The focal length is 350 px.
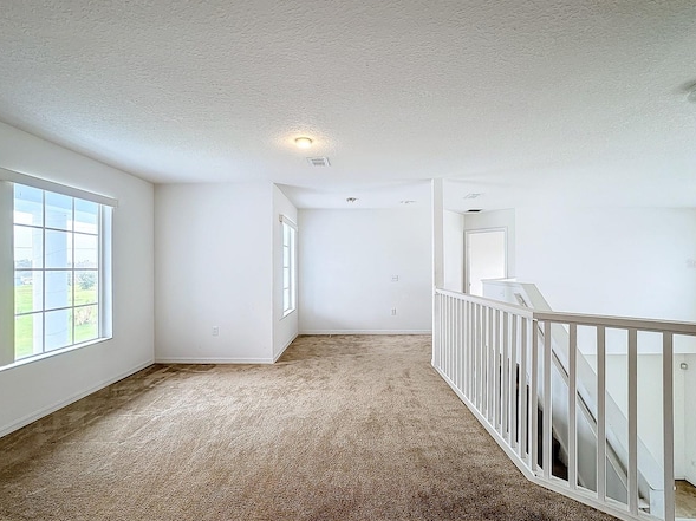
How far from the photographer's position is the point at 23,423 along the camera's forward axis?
2.65 metres

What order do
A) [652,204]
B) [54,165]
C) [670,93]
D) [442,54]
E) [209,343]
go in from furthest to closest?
[652,204]
[209,343]
[54,165]
[670,93]
[442,54]

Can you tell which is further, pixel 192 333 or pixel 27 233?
pixel 192 333

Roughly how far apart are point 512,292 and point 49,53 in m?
3.95

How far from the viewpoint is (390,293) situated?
642 cm

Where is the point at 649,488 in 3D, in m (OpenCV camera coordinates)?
(2.23, 1.69, 2.56)

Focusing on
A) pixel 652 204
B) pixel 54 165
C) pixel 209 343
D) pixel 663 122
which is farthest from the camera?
pixel 652 204

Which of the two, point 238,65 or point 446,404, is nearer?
point 238,65

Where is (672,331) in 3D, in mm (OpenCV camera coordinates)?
(1395, 304, 1490)

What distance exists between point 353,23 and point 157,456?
2647 mm

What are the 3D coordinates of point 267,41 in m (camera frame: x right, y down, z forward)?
(-0.37, -1.00, 1.63)

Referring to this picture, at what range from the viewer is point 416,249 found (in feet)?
21.1

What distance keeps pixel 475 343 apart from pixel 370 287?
359 centimetres

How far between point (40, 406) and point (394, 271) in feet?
16.3

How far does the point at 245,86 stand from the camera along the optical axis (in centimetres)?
204

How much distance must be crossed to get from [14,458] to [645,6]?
4053mm

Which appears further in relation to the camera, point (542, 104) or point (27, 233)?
point (27, 233)

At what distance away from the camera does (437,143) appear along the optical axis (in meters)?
2.98

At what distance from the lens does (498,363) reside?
8.26 ft

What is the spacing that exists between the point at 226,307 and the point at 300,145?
7.79ft

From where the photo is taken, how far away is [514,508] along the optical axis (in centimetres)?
171

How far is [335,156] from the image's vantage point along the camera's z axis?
131 inches

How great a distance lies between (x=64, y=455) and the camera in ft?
7.40
